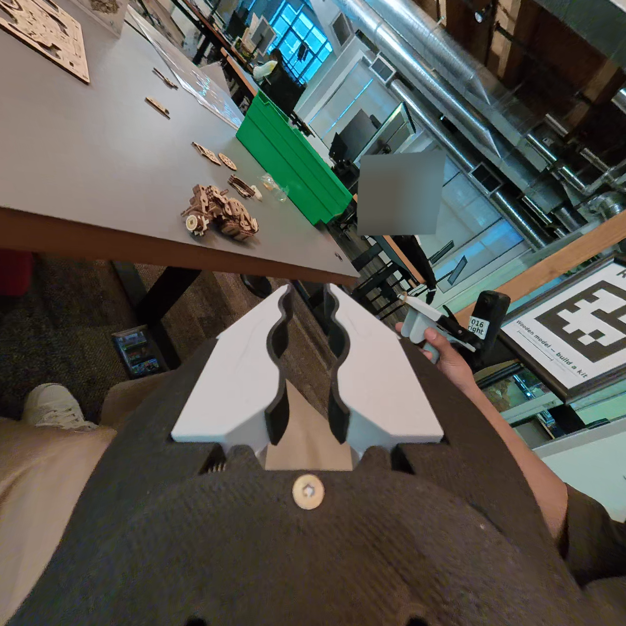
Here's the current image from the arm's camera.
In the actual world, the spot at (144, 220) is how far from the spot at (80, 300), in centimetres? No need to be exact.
about 91 centimetres
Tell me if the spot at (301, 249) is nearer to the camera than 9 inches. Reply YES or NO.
NO
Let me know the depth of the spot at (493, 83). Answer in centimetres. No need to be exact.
about 374 centimetres
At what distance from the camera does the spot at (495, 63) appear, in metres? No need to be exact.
about 4.15 metres
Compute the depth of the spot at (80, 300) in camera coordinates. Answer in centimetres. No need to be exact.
about 86 centimetres
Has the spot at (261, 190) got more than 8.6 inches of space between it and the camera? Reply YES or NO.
YES
